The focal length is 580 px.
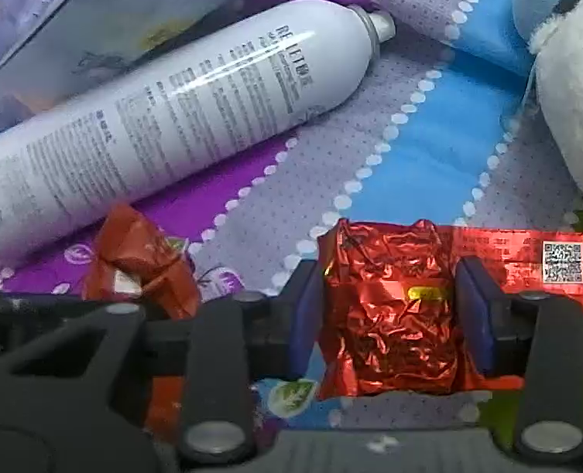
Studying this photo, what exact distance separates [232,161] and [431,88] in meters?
0.106

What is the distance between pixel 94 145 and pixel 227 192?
6.6 centimetres

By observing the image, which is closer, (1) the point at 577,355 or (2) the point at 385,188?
(1) the point at 577,355

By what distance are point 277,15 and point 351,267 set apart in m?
0.159

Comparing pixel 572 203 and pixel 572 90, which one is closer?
pixel 572 90

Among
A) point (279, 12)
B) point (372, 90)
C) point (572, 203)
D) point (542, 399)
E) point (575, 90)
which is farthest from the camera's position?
point (372, 90)

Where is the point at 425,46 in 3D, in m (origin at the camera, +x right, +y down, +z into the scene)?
(0.068, -0.098, 0.280)

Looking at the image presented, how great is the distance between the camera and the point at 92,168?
0.242m

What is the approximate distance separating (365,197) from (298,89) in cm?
5.9

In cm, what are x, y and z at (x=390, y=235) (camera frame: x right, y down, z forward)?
(2.6, 0.0, 14.8)

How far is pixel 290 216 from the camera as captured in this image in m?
0.257

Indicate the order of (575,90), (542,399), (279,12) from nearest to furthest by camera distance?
(542,399)
(575,90)
(279,12)

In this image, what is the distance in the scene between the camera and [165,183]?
0.266 meters

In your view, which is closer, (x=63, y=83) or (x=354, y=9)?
(x=63, y=83)

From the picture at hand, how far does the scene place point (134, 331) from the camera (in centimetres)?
8.9

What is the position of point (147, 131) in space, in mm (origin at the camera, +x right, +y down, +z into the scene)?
(-64, -44, 244)

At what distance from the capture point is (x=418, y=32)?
0.275m

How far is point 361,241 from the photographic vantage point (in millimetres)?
147

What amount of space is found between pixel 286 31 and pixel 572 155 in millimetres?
138

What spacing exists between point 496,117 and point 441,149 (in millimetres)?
33

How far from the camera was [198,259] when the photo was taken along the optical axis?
25.5 centimetres

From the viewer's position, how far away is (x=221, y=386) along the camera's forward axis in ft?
0.243

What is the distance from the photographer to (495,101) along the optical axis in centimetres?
26.6
